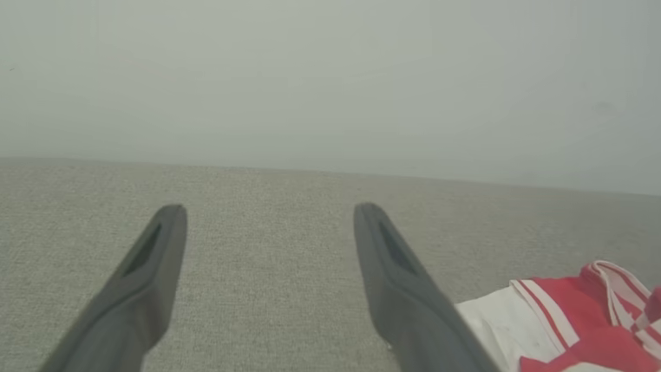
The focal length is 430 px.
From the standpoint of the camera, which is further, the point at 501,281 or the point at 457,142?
the point at 457,142

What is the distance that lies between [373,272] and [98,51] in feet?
1.852

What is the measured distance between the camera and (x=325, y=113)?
24.29 inches

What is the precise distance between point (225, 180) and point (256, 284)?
162mm

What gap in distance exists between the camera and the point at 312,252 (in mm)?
330

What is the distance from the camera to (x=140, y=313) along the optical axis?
0.073 meters

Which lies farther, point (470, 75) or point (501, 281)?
point (470, 75)

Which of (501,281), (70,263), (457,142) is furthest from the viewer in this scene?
(457,142)

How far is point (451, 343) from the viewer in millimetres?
68

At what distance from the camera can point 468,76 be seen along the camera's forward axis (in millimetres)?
632

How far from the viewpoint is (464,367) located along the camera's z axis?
0.065 metres

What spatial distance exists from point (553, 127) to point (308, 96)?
1.287 feet

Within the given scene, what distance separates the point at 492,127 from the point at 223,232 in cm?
49.3

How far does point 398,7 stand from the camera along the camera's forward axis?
56.5 centimetres

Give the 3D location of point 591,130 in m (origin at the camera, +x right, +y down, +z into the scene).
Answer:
(0.410, -0.088, 0.714)

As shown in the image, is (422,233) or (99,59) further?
(99,59)

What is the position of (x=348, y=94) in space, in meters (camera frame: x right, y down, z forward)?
(0.023, -0.130, 0.610)

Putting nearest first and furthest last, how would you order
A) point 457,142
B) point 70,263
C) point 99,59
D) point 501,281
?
point 70,263 < point 501,281 < point 99,59 < point 457,142

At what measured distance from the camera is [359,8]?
556 millimetres

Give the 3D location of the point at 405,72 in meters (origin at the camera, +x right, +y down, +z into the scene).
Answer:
(0.102, -0.158, 0.609)

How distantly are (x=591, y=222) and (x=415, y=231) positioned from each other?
203 millimetres

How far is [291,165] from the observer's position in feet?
2.121

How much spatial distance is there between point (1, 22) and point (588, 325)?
67.6 centimetres
